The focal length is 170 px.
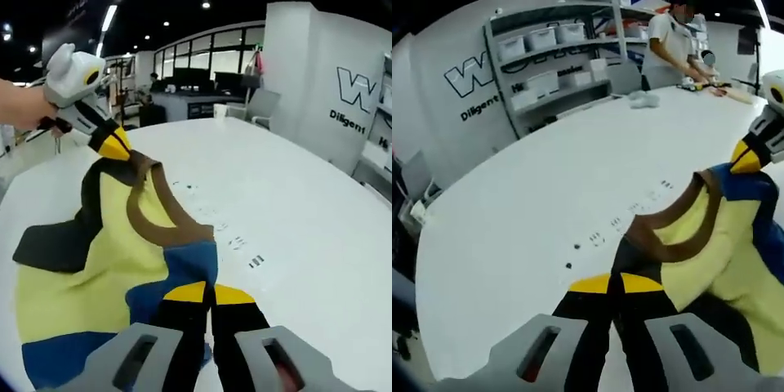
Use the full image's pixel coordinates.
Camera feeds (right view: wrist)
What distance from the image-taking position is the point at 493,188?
0.446 metres

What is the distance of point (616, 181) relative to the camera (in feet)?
1.122

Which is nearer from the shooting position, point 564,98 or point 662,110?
point 662,110

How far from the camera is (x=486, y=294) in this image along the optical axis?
8.85 inches

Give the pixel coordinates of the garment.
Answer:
(732, 253)

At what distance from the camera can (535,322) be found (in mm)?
54

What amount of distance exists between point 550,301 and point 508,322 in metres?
0.082

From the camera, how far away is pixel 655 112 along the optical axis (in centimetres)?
57.8

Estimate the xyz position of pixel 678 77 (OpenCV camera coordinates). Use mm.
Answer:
(651, -920, 961)

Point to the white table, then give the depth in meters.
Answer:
(536, 212), 0.333 meters

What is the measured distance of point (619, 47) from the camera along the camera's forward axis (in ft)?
5.993

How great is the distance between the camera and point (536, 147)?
558 millimetres

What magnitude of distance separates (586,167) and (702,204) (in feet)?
0.906

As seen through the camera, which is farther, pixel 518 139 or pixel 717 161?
pixel 518 139

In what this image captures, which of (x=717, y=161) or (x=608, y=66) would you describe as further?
(x=608, y=66)

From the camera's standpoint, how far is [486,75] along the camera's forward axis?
4.804ft

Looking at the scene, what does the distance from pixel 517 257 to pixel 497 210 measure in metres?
0.151

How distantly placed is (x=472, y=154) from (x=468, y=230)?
6.690 ft

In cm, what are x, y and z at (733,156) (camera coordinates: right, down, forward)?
(20.0, -5.7, 17.3)
